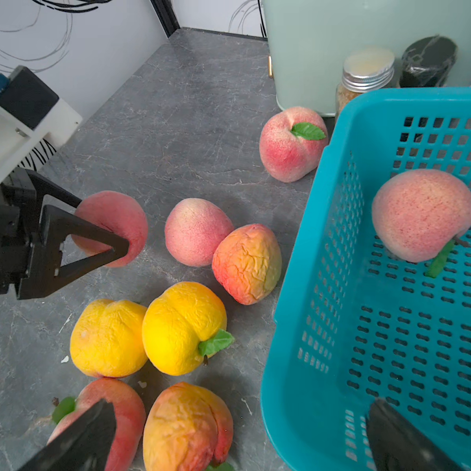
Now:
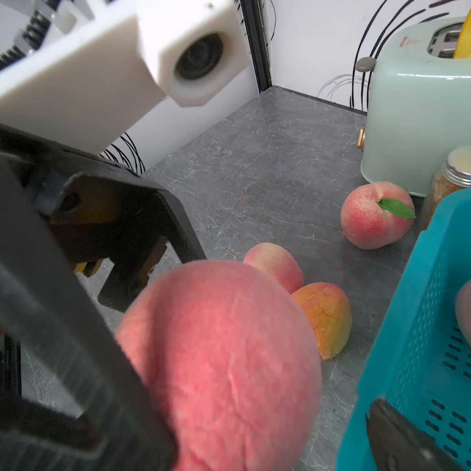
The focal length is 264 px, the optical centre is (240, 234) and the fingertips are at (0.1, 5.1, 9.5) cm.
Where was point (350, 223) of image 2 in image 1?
[268, 158]
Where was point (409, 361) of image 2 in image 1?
[328, 278]
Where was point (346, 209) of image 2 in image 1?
[262, 144]
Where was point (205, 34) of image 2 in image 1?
out of view
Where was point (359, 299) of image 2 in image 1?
[290, 232]
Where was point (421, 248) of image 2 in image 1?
[325, 164]
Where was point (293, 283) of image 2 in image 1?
[220, 233]
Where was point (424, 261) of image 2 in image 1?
[328, 176]
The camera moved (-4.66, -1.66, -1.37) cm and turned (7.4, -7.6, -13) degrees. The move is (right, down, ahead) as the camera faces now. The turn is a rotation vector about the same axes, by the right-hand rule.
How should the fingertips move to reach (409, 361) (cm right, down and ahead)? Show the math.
Same point in image 1: (328, 278)
Lens distortion: small
Corrected for the turn = (328, 278) rotated by (-7.4, 7.6, 13) degrees = (355, 342)
Parallax in x = 355 - 409 = -54 px
Pixels from centre = 355 - 240 = 115 px
Depth = (focal length · move right - pixels from centre · move ahead) / parallax = (264 · (-4.66) - 115 · (-1.37)) / (-54) = (-1230.24 - (-157.55)) / (-54) = -1072.69 / (-54) = 19.9 cm
Right of the camera ≈ 12.8 cm
Down from the camera ≈ 8.9 cm
Offset = (right, down, depth) - fingertips = (12.8, 8.9, 19.9) - (0.1, 5.1, 9.5) = (12.7, 3.8, 10.4) cm
Between the fingers? no
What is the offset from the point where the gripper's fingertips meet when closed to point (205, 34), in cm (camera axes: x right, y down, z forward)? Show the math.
Same point in image 1: out of view, so can't triangulate
Depth ≈ 8.1 cm
Right of the camera ≈ -1.1 cm
Down from the camera ≈ -5.7 cm
Offset = (right, down, depth) - fingertips = (-1.1, -5.7, 8.1) - (0.1, 5.1, 9.5) = (-1.2, -10.8, -1.4) cm
Between the fingers? no
